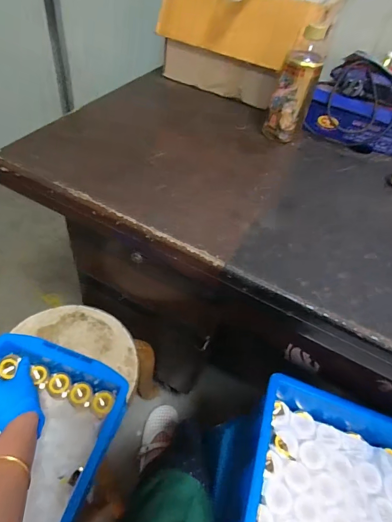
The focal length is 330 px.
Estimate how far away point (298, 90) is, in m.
0.551
